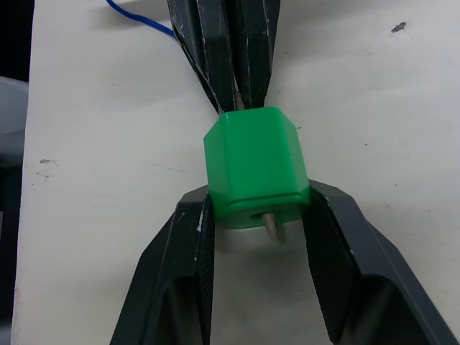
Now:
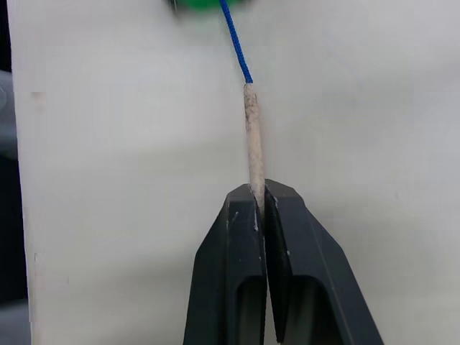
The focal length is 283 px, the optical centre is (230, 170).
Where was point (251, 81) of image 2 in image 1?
moved
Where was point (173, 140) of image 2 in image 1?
hidden
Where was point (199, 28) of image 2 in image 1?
hidden
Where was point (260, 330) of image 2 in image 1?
on the gripper
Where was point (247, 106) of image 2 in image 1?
moved
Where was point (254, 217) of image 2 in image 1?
on the gripper
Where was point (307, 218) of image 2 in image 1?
on the gripper
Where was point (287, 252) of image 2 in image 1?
on the gripper
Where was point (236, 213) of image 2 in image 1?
on the gripper
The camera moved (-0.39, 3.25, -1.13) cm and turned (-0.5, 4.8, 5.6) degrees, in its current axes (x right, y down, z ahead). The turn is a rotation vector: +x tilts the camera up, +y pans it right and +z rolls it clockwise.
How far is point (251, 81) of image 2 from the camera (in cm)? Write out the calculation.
Same point in image 1: it moved, so can't triangulate
Estimated depth ≈ 11.3 cm
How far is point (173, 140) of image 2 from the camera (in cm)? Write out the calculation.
Same point in image 1: hidden, so can't triangulate
Estimated depth ≈ 11.0 cm
